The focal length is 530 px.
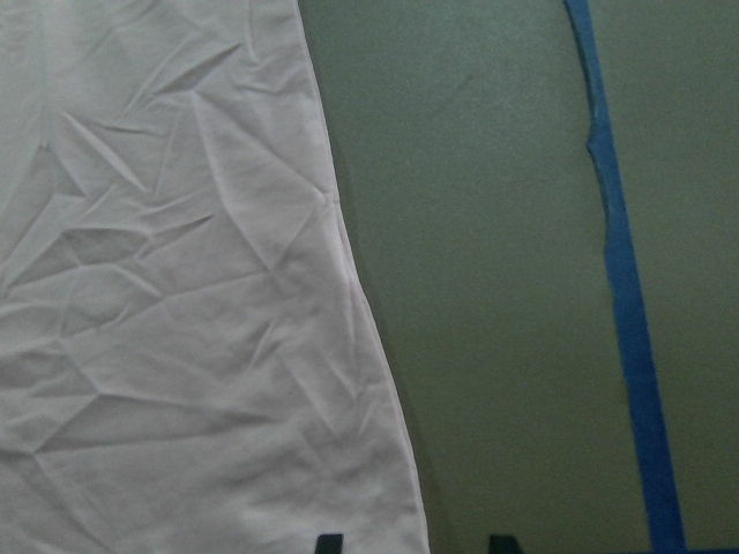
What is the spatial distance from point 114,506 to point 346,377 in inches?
3.69

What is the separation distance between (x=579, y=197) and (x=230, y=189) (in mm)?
131

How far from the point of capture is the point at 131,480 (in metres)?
0.189

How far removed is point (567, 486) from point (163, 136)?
19.9 cm

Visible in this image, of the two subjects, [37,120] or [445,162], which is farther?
[37,120]

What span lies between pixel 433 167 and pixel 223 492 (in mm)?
138

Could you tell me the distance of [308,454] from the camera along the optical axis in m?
0.183

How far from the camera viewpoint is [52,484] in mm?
192

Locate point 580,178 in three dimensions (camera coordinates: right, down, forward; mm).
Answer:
(75, -35, 193)

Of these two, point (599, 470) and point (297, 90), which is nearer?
point (599, 470)

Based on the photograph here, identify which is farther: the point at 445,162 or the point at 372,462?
the point at 445,162

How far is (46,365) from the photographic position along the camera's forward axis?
0.202m

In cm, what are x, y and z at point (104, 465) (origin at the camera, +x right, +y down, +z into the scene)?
(-9.6, 6.8, 19.1)

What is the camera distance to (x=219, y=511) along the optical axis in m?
0.183

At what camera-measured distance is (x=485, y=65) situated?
0.207 m

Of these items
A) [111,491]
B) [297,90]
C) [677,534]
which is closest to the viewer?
[677,534]

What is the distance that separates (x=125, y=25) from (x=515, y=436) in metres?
0.232

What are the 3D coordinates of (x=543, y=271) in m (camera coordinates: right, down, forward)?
(0.060, -0.001, 0.187)

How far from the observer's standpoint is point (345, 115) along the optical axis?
0.690 feet

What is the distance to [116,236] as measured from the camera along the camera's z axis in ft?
0.690

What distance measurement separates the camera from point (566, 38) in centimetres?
20.5

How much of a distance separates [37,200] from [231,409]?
0.398 feet

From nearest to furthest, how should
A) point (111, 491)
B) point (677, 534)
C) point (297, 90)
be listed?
point (677, 534) < point (111, 491) < point (297, 90)
